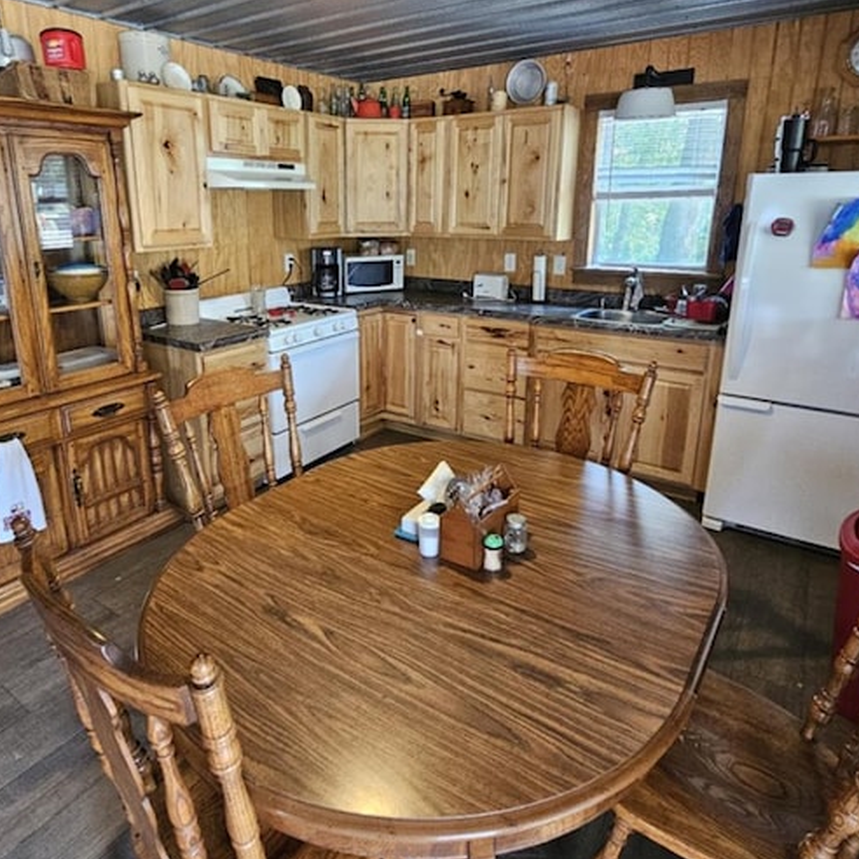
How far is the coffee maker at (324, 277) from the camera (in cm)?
430.5
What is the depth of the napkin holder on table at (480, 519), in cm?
138.5
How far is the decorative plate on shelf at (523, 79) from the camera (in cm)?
388.5
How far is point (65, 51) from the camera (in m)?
2.62
